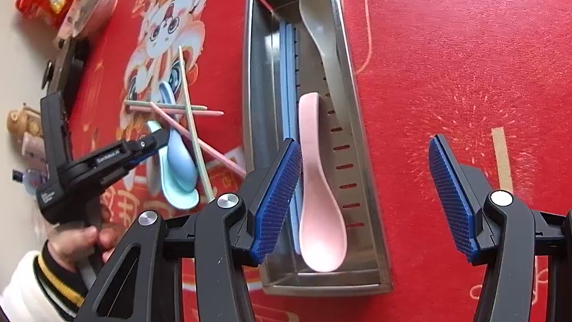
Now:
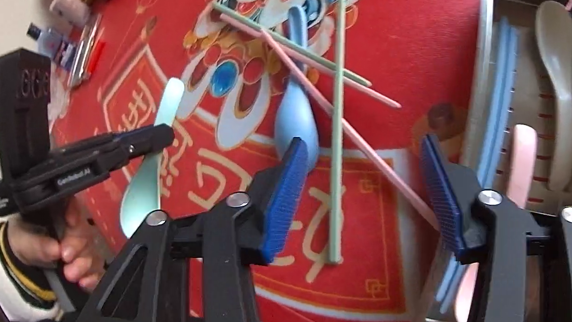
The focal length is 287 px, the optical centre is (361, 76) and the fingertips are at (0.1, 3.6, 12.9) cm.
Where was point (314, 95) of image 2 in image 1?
[183, 132]
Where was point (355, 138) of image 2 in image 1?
[210, 152]
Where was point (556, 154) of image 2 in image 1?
[334, 106]
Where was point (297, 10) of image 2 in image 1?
[164, 85]
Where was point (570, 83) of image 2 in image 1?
[334, 41]
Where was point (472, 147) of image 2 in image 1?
[265, 130]
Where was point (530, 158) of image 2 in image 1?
[313, 119]
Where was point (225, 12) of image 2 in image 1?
[131, 104]
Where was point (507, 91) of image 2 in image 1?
[290, 74]
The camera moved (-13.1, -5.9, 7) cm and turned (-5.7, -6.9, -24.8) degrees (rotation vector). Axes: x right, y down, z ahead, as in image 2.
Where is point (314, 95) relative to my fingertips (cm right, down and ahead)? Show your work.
Match in image 1: (183, 132)
Lens distortion: too large to triangulate
Depth by eye ≈ 21.9 cm
Right of the camera = (x − centre x) × depth ÷ focal length = (314 − 361) × 21.9 ÷ 287 = -3.6 cm
Down from the camera = (y − centre y) × depth ÷ focal length = (95 − 76) × 21.9 ÷ 287 = 1.4 cm
Offset = (right, down, depth) − fingertips = (-3.6, 1.4, 21.9) − (0.1, 3.6, 12.9) = (-3.7, -2.2, 9.0) cm
Between the fingers? no
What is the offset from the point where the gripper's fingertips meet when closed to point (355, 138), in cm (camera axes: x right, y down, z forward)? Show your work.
Match in image 1: (210, 152)
Lens distortion: too large to triangulate
Depth by eye ≈ 20.1 cm
Right of the camera = (x − centre x) × depth ÷ focal length = (355 − 361) × 20.1 ÷ 287 = -0.4 cm
Down from the camera = (y − centre y) × depth ÷ focal length = (138 − 76) × 20.1 ÷ 287 = 4.3 cm
Offset = (right, down, depth) − fingertips = (-0.4, 4.3, 20.1) − (0.1, 3.6, 12.9) = (-0.5, 0.7, 7.2) cm
Between the fingers? no
